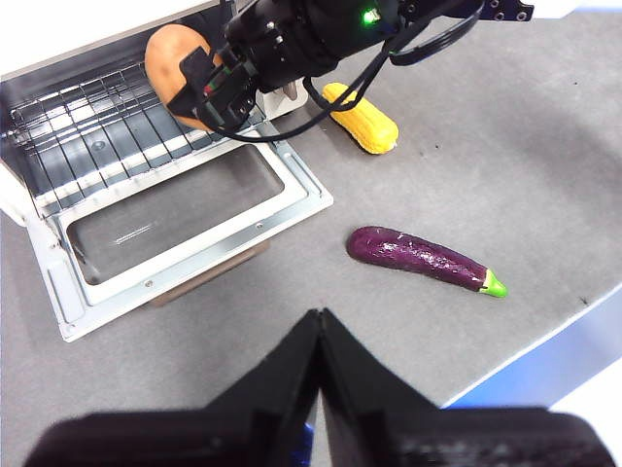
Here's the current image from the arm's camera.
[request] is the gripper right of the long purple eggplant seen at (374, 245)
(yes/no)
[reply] no
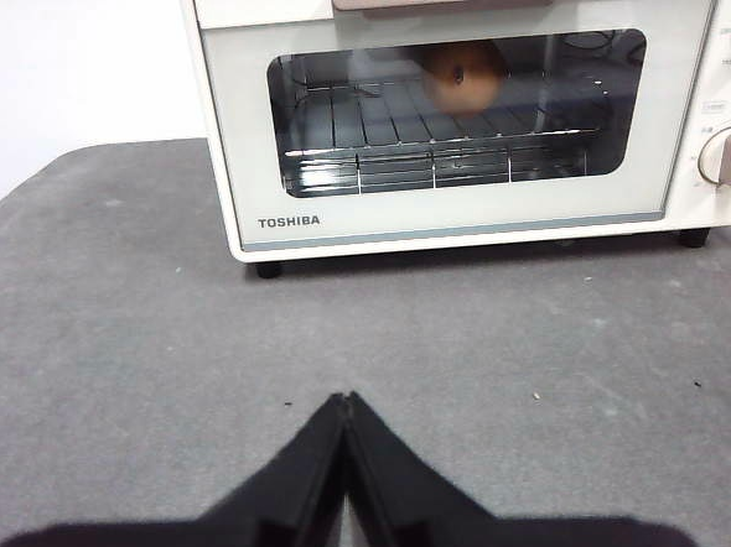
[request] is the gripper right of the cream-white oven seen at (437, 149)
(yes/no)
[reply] no
